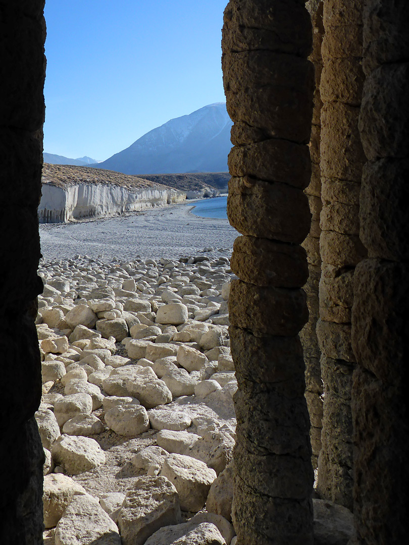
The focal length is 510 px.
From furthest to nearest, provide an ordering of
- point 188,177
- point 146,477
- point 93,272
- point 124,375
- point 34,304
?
point 188,177 → point 93,272 → point 124,375 → point 146,477 → point 34,304

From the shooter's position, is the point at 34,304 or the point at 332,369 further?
the point at 332,369

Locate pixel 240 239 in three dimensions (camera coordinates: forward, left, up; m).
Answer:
(3.08, -0.22, 0.20)

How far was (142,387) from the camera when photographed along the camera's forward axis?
17.8 ft

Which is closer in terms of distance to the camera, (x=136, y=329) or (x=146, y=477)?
(x=146, y=477)

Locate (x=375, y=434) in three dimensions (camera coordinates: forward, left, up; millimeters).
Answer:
(1880, -633, -602)

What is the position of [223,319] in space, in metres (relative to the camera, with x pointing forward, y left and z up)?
(7.84, -0.29, -0.73)

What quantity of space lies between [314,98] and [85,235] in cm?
2010

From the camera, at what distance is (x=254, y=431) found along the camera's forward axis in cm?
294

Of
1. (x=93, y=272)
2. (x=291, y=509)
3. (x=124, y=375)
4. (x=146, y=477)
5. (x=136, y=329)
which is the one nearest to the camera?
(x=291, y=509)

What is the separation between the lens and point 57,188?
2917cm

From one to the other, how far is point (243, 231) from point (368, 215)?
3.78 feet

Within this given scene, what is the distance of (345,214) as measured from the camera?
3.64m

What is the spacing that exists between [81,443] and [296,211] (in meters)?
2.80

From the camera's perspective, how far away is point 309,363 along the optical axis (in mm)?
4750

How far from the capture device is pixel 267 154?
2.88 m

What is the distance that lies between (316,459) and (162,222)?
2605 centimetres

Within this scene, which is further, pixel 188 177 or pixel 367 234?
pixel 188 177

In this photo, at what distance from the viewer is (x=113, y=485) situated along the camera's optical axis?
13.1ft

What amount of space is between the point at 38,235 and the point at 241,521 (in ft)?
6.98

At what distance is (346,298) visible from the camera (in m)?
3.55

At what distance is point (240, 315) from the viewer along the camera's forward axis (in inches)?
118

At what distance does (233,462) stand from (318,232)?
2465mm
